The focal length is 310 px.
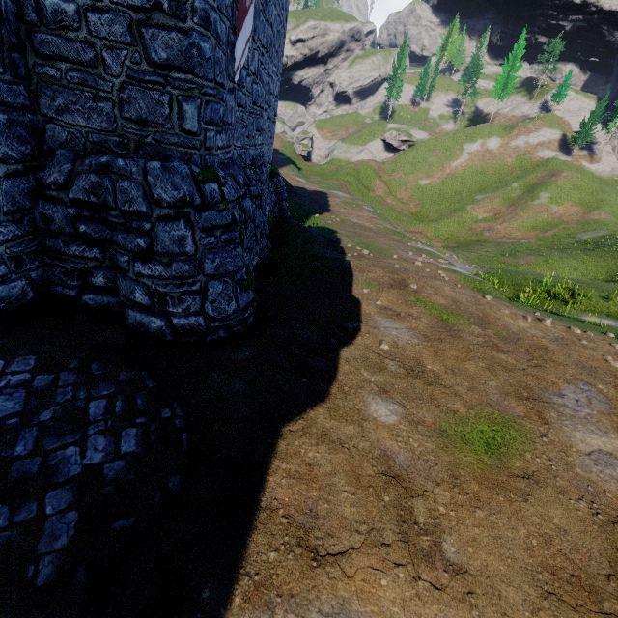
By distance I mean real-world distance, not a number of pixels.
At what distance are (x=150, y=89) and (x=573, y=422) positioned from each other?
9201 mm

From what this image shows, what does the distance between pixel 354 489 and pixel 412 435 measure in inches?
54.7

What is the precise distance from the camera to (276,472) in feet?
12.0

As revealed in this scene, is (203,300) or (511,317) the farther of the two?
(511,317)

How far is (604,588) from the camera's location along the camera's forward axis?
3332 mm

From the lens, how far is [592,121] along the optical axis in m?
56.5

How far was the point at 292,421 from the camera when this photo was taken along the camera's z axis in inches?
171

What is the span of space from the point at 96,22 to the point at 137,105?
108 centimetres

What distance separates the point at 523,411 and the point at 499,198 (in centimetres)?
6116

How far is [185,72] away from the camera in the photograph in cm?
486

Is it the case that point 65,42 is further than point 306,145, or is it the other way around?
point 306,145

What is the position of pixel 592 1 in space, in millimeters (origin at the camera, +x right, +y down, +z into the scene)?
(60305, -65442, 65750)

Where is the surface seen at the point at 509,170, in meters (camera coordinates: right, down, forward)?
(39.74, -27.48, 61.28)

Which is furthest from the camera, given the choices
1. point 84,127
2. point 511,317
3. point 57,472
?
point 511,317

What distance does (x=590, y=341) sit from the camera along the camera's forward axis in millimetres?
8695

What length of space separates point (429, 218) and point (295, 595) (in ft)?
193

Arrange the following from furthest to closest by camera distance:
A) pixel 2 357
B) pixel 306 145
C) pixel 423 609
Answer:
pixel 306 145 > pixel 2 357 > pixel 423 609

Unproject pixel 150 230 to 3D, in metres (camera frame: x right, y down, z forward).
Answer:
(-2.56, -1.27, 4.98)

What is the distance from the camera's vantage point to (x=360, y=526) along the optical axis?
332 cm

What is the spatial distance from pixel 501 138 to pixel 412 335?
78091 mm

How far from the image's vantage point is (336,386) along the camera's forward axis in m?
5.17

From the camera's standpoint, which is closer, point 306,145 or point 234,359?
point 234,359

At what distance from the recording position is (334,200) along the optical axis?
34.1 meters
